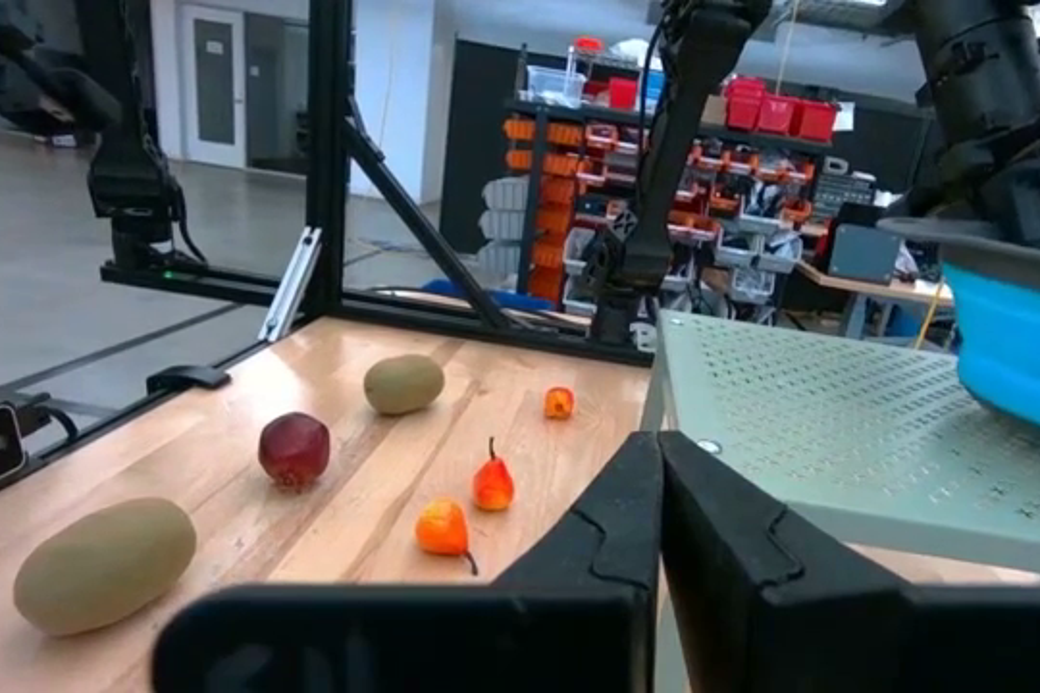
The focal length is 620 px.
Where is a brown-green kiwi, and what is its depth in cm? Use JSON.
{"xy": [112, 561], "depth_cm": 28.3}
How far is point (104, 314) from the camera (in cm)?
284.1
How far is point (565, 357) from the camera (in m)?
0.761
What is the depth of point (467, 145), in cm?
429.7
